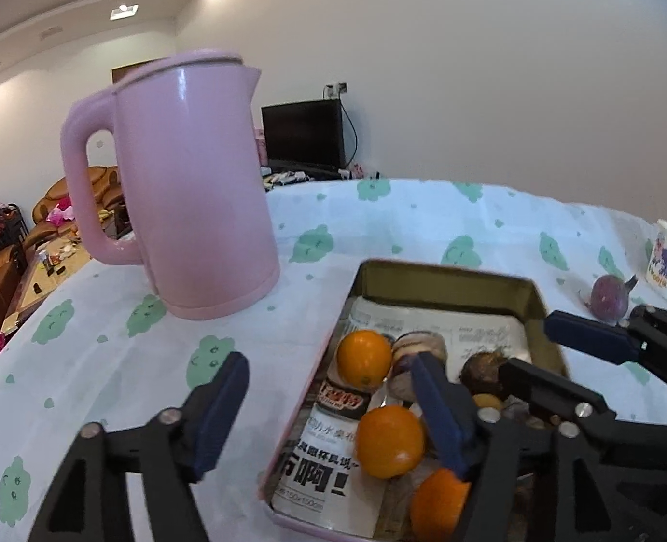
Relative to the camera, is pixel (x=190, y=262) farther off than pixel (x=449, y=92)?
nope
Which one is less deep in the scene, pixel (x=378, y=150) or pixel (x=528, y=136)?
pixel (x=528, y=136)
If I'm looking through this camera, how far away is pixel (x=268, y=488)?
0.098m
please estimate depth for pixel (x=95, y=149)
2.629m
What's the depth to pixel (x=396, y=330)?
0.228m
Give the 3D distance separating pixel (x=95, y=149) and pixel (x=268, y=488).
4.280m
